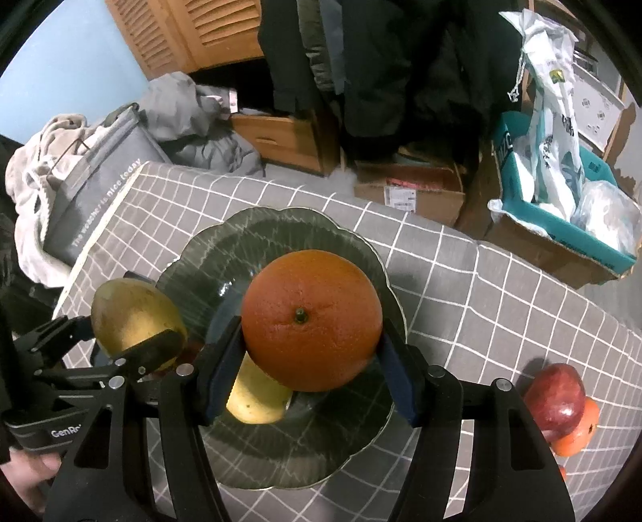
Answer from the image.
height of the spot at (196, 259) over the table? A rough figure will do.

0.02 meters

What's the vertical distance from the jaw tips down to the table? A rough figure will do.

0.07 meters

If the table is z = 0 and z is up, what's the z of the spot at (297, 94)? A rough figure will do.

0.00 meters

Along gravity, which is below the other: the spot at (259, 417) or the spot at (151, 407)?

The spot at (259, 417)

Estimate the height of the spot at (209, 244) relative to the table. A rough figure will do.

0.02 meters

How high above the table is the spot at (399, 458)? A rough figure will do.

0.00 meters

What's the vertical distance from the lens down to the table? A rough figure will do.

0.20 meters

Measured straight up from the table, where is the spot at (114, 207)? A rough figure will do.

0.03 meters

